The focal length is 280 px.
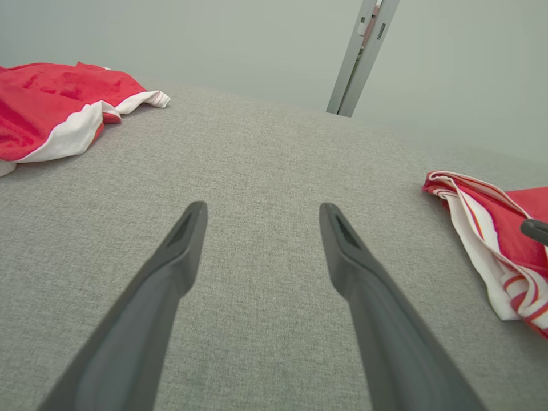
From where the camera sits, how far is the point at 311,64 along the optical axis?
0.71m

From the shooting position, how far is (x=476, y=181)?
0.946 ft

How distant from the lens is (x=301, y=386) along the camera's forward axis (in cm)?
16.4

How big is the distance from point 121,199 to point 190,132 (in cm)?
12.6

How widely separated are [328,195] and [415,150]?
0.21 meters

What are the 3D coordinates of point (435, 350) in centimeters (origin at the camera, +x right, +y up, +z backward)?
(3.3, -3.0, -5.9)

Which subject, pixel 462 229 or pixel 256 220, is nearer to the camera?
pixel 256 220

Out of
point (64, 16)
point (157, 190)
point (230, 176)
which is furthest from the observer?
point (64, 16)

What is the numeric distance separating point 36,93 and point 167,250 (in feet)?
0.96

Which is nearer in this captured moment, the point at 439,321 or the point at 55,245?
the point at 55,245

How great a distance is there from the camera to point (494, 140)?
2.712ft

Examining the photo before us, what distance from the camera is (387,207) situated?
28.1 cm

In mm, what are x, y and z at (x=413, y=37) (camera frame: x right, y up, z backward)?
(336, 405, -667)

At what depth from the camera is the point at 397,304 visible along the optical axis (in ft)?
0.22

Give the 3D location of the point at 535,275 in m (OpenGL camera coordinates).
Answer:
(0.197, -0.053, -0.217)

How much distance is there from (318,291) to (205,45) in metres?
0.70

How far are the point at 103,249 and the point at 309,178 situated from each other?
19.6 cm

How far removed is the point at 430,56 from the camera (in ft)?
2.27

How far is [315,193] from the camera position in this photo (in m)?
0.27

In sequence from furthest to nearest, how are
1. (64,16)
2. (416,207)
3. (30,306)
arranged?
(64,16), (416,207), (30,306)

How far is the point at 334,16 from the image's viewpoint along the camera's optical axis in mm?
641

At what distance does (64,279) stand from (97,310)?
0.106 feet

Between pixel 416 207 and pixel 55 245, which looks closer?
pixel 55 245
